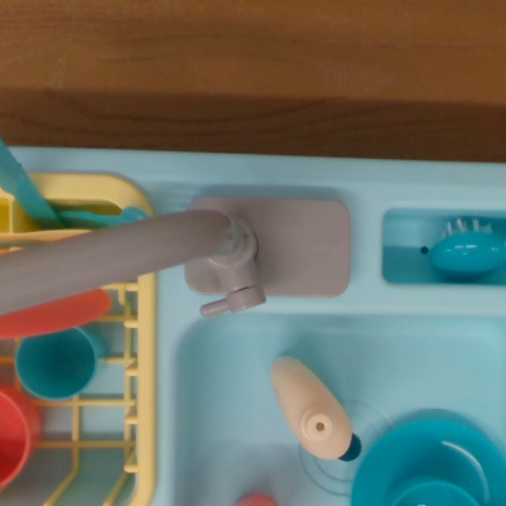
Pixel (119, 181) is 0.105 meters above the table.
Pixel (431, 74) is 0.000 meters above the table.
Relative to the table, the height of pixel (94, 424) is 0.035 meters.
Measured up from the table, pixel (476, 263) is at 0.082 meters.
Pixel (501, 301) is 0.098 meters above the table.
